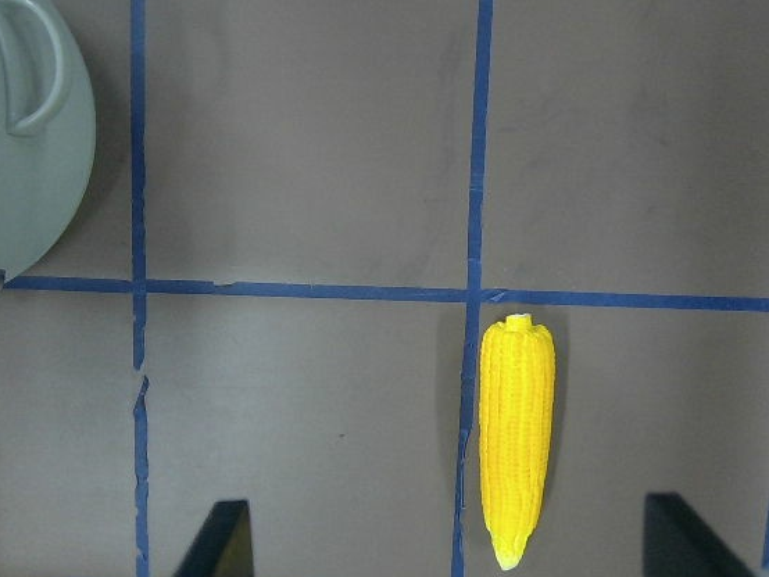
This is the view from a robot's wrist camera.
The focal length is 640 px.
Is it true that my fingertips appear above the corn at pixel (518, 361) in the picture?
No.
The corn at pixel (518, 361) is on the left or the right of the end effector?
Going by the photo, right.
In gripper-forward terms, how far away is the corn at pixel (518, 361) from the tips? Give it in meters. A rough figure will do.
0.26 m or so.
